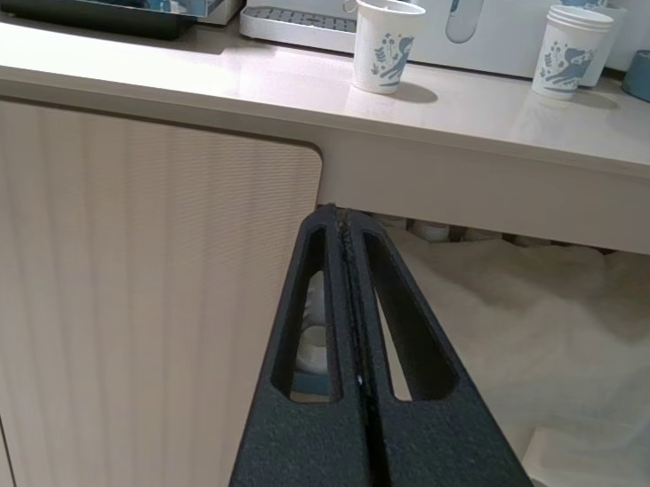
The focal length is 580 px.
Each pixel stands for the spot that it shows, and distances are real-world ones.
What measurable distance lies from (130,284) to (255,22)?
36.9cm

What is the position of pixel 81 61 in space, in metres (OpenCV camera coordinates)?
(-0.254, -0.190, 0.589)

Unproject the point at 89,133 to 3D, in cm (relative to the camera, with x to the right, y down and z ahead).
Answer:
(-24.1, -11.3, 57.9)

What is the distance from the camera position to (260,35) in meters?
0.75

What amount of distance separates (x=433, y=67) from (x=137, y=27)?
0.38 metres

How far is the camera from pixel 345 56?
0.76 metres

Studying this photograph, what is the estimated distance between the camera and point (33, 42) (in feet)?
2.04

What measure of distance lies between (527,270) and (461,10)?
1.318ft

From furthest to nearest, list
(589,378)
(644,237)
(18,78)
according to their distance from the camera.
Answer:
(589,378) → (644,237) → (18,78)

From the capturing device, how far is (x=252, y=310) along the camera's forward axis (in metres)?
0.70

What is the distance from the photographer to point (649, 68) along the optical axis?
80.6 cm

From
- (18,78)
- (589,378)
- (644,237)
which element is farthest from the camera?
(589,378)

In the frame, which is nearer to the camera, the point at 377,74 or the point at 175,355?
the point at 377,74

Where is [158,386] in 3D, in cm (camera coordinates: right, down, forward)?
(-22.7, 19.4, 77.5)

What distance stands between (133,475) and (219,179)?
1.804 feet

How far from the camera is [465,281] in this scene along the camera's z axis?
2.977 feet

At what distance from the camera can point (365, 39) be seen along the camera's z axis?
62.1 cm

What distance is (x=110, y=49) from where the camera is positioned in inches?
25.11

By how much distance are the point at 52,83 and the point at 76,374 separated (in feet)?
1.32

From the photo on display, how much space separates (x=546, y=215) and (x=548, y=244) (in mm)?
386

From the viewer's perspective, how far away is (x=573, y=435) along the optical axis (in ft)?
2.95

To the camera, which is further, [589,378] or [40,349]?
[589,378]

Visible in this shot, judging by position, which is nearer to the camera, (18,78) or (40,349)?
(18,78)
